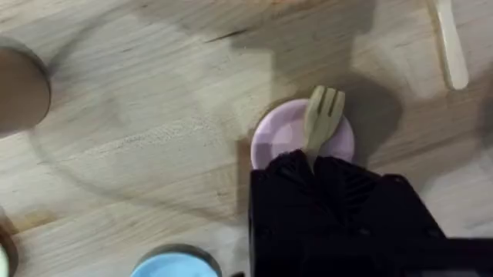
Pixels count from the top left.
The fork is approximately 1 inch in width.
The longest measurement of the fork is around 2 inches.
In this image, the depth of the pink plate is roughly 8 inches.
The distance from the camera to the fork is 8 inches.
